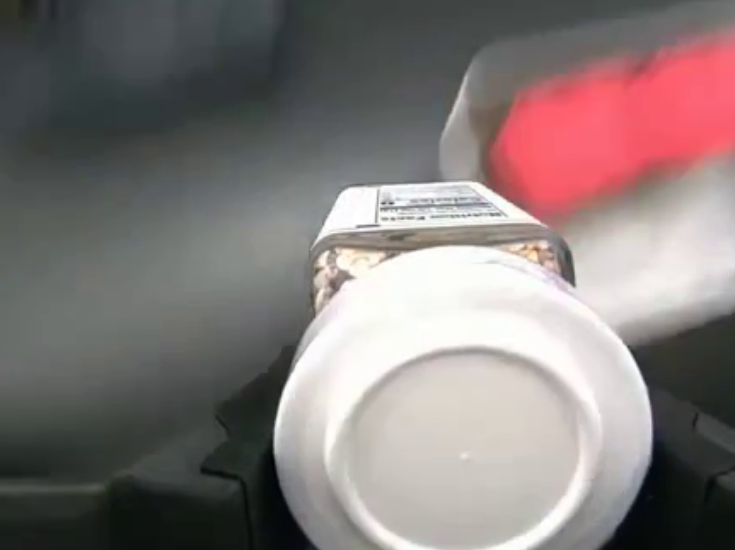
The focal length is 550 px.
What is the range offset of the surface at (72, 232) behind the surface at (452, 464)?
23.5 cm
From where the camera sits, does the white-lidded jar at (461, 424) lie nearer than the surface at (319, 159)? (Y/N)
Y
Which lies at the greater depth: the surface at (179, 285) or the surface at (418, 290)?
The surface at (179, 285)
